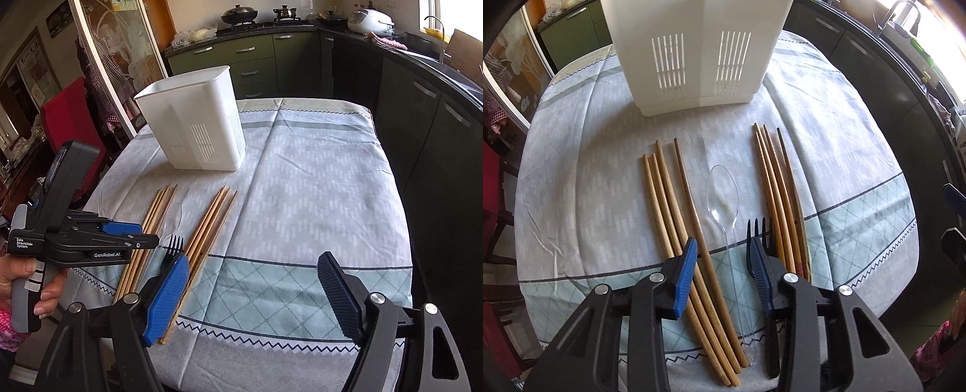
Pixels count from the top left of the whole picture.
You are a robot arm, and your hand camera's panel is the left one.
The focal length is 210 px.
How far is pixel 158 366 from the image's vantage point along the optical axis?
0.165m

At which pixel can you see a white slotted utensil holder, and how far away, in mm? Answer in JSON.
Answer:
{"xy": [198, 124], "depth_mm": 273}

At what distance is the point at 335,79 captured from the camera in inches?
50.58

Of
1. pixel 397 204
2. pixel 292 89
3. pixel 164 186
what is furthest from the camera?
pixel 292 89

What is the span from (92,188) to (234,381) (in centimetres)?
128.6

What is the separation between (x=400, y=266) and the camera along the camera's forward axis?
7.23 inches

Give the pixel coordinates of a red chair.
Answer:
(68,115)

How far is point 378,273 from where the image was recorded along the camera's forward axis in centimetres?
18.8

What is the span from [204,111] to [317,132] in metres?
0.223

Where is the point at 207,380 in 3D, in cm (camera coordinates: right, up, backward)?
(-3.9, -19.2, -15.2)

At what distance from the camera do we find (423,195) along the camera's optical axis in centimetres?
63.4

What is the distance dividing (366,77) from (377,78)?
0.336ft

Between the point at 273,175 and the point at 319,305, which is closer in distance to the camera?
the point at 319,305

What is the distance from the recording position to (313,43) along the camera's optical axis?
4.272 feet

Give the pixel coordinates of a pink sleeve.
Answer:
(1, 326)

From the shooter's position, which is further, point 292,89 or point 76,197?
point 292,89

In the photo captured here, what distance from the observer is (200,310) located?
20.8 cm

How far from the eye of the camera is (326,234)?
235 mm

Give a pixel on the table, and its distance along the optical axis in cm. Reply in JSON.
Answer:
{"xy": [319, 190], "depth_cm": 28.0}

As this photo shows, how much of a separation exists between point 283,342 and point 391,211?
0.217 meters

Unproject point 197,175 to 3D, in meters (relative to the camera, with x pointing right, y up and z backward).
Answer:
(-0.076, 0.036, -0.352)
